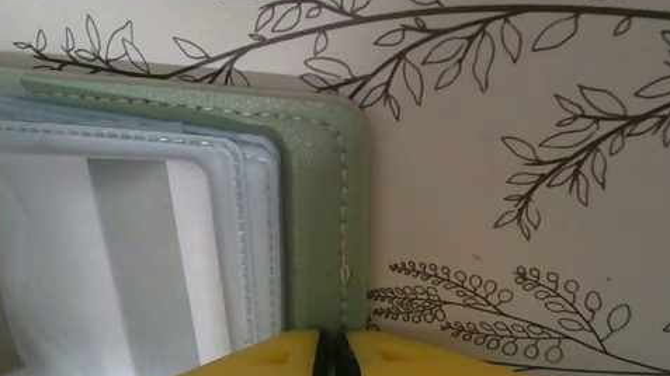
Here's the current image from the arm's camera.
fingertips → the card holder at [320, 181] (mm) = 33
